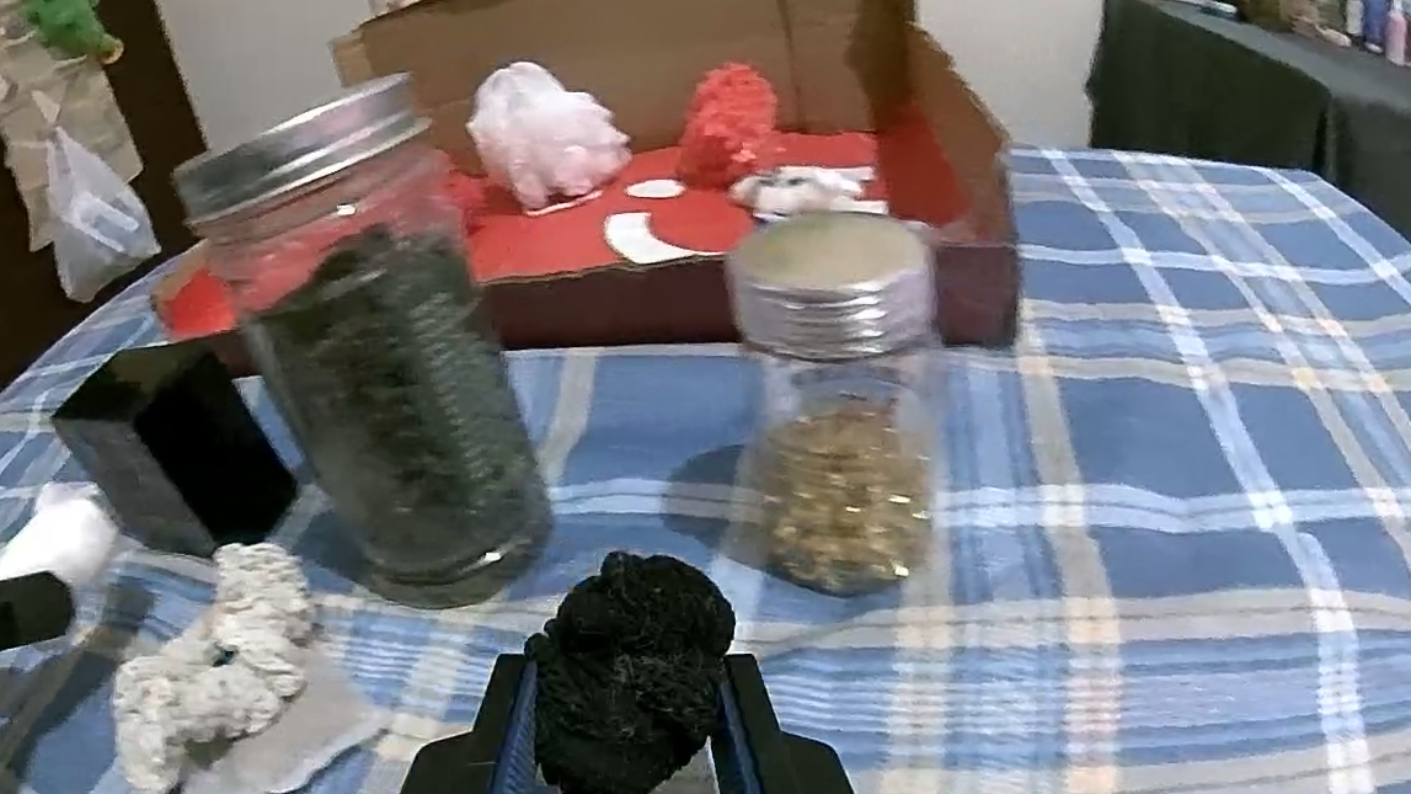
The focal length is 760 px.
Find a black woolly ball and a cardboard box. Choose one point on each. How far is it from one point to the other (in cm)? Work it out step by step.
Black woolly ball: at (629, 657), depth ≈ 11.1 cm
Cardboard box: at (813, 3), depth ≈ 37.4 cm
Gap in the image plane ≈ 33.1 cm
Depth gap = 37.4 - 11.1 = 26.3 cm
Straight-line distance = sqrt(gap in the image plane^2 + depth gap^2) = sqrt(33.1^2 + 26.3^2) = 42.3 cm
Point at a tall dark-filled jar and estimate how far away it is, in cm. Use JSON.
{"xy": [329, 224], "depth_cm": 13.5}
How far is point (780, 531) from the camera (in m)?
0.178
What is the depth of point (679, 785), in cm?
14.4
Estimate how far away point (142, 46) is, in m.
1.218
